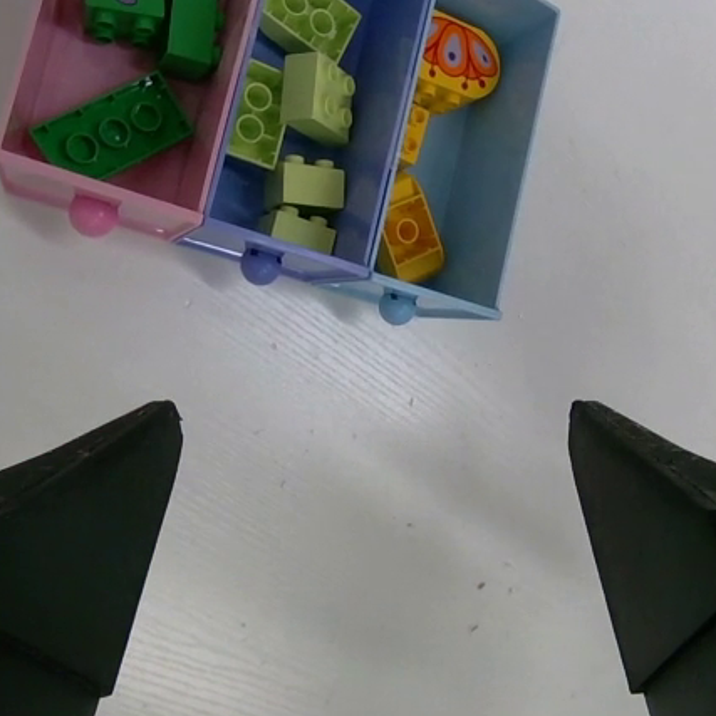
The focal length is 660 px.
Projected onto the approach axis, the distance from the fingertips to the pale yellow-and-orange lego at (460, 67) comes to 251 millimeters.
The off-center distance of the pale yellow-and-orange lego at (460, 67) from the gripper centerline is 41 millimeters to the right.
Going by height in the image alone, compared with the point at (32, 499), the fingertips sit higher.
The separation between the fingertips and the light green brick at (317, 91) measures 208 millimeters.
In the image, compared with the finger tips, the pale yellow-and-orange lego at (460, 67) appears higher.
